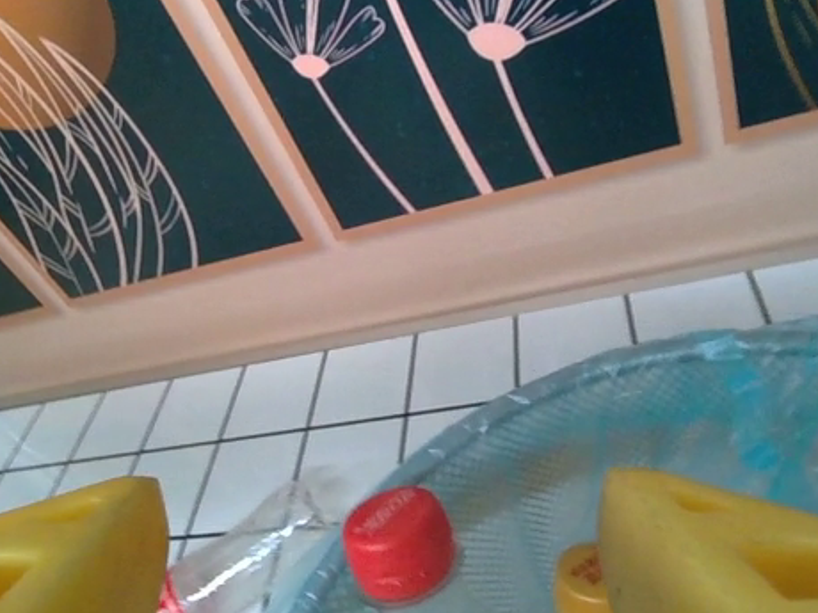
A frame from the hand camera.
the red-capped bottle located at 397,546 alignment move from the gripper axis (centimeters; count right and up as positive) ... [0.7, -8.0]
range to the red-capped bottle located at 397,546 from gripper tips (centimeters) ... 10.2
